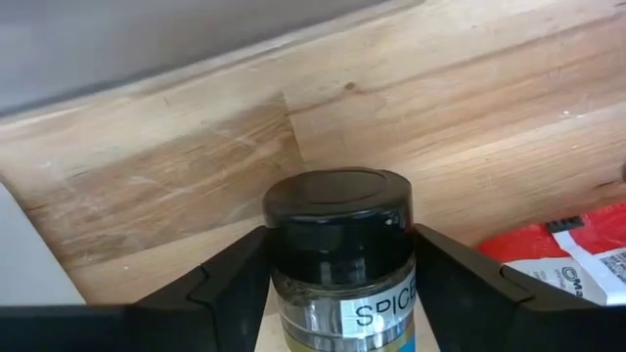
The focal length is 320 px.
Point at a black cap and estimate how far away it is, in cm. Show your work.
Position in the image: (337, 210)
Endpoints: (271, 230), (412, 223)
Span in pixels = √((412 - 271)² + (230 - 223)²) = 141 px
Real span ≈ 4.0 cm
Depth = focal length · real span / span in pixels = 320 · 4.0 / 141 = 9.1 cm
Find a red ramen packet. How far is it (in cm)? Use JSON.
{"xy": [568, 252], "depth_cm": 11.7}
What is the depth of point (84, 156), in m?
0.106
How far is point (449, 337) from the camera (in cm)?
7.9
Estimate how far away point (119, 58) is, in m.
0.099
